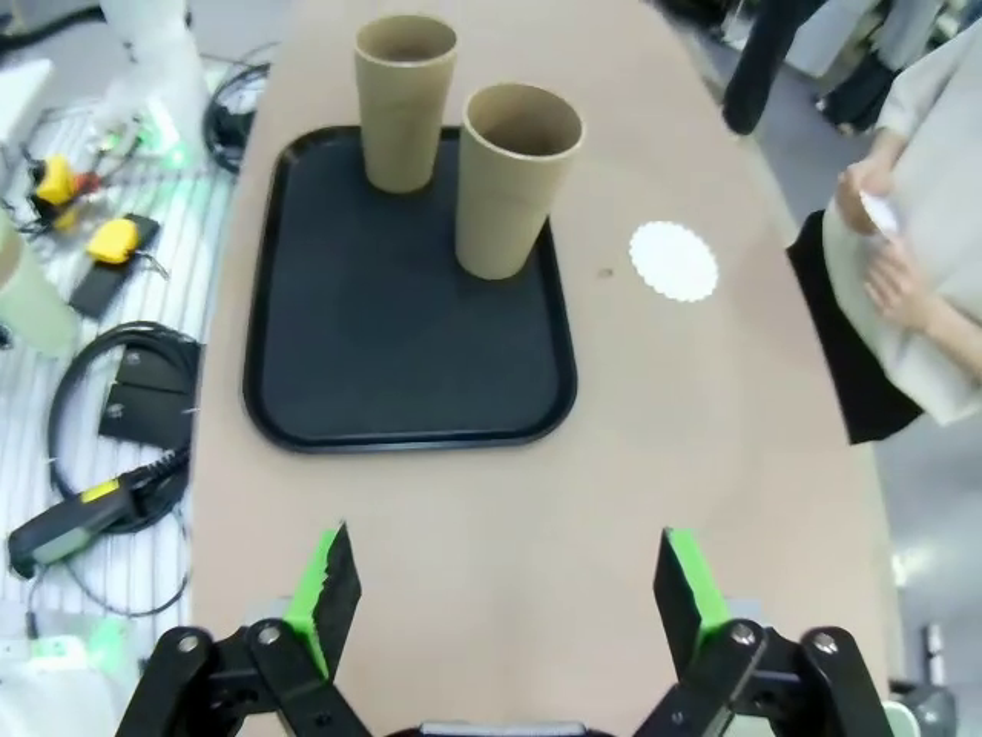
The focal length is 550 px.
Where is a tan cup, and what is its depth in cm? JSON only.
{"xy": [404, 52], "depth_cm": 41.9}
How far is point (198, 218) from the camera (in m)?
0.63
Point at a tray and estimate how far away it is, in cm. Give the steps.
Location: (379, 349)
Endpoints: (255, 290), (560, 290)
Apparent size = 560 - 255 = 305 px
Physical size ≈ 26.2 cm
Distance from the camera = focal length × physical size / apparent size = 550 × 26.2 / 305 = 47.2 cm
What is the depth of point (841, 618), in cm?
40.7
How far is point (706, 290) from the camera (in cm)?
52.2
